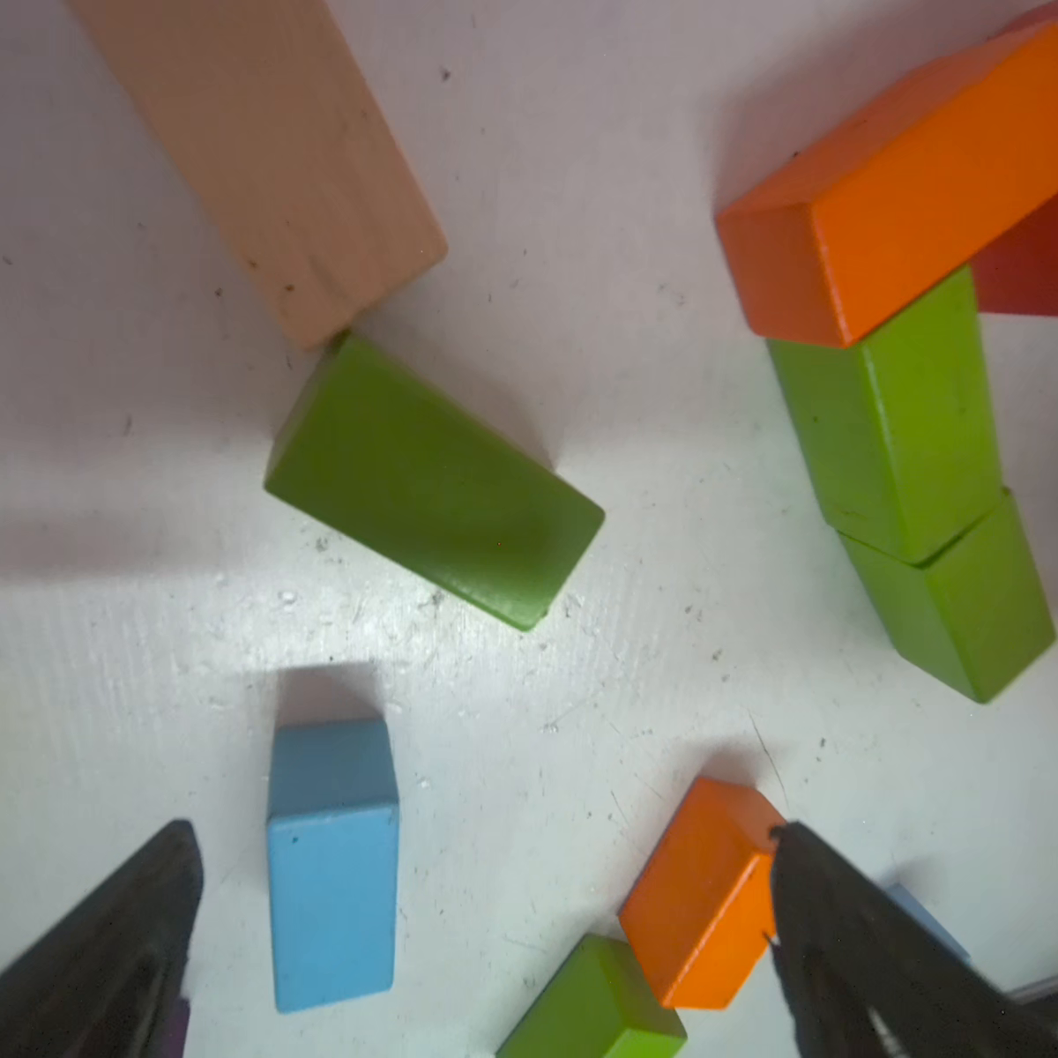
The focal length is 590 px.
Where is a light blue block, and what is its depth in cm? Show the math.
Position in the image: (334, 802)
Endpoints: (269, 866), (398, 866)
Size in pixels = 398 − 269 = 129 px
Physical size ≈ 2.8 cm
Depth = focal length × physical size ÷ size in pixels = 590 × 2.8 ÷ 129 = 12.8 cm
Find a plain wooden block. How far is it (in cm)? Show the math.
Position in the image: (246, 85)
Endpoints: (186, 178), (357, 66)
Size in pixels = √((357 − 186)² + (178 − 66)²) = 204 px
Physical size ≈ 2.9 cm
Depth = focal length × physical size ÷ size in pixels = 590 × 2.9 ÷ 204 = 8.4 cm
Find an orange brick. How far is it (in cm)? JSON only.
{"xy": [698, 905], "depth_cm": 18.0}
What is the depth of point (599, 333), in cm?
13.6
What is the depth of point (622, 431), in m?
0.14
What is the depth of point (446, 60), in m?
0.11
